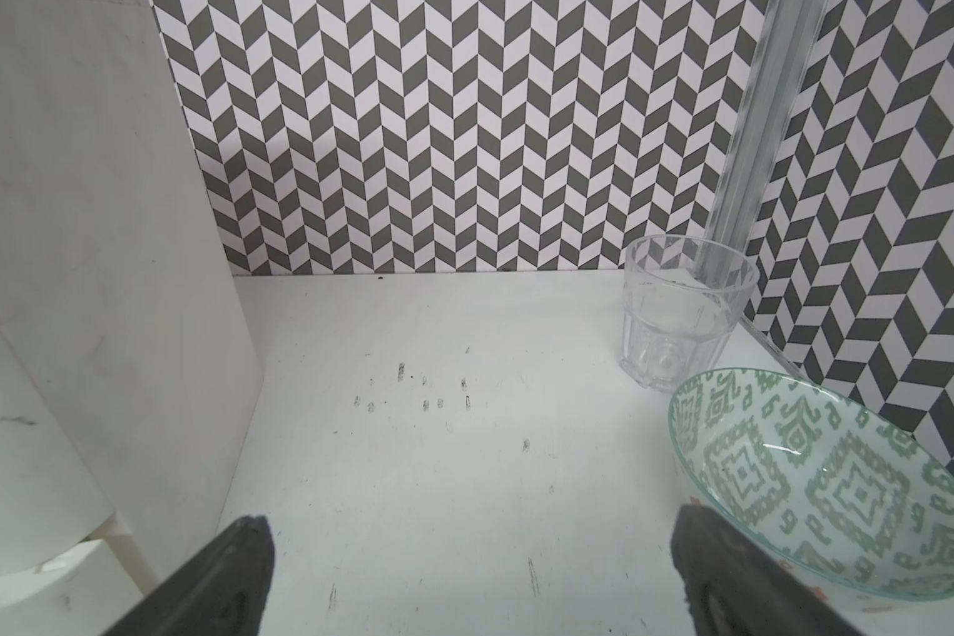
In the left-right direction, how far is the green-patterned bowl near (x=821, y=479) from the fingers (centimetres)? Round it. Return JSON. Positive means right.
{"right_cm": 20}

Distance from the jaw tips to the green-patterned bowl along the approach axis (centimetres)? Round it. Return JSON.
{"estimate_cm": 10}

